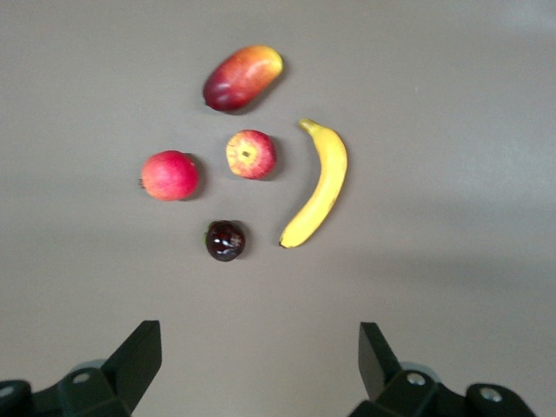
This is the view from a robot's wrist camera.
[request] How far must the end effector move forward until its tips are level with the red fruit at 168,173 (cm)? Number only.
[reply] 31.4
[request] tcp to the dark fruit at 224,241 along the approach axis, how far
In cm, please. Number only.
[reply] 32.3
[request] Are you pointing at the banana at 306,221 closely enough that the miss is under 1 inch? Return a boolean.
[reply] false
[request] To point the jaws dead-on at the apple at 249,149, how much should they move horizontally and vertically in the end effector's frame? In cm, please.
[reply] 3.2 to the left, 12.0 up
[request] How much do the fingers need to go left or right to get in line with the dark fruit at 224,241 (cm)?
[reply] 7.1 to the left
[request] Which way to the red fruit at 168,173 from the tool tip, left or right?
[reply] left
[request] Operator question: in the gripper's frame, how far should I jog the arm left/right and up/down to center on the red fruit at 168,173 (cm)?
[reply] 14.6 to the left, 8.9 up
